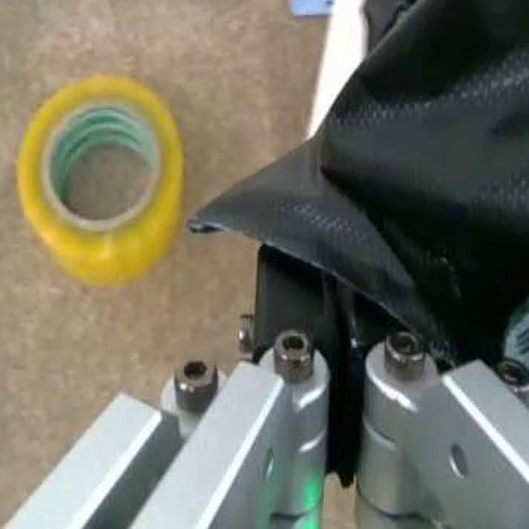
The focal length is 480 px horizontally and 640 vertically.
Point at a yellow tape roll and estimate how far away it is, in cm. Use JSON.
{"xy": [103, 110], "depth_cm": 35.8}
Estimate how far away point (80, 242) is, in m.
0.333
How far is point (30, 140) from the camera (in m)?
0.342
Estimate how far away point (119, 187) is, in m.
0.376
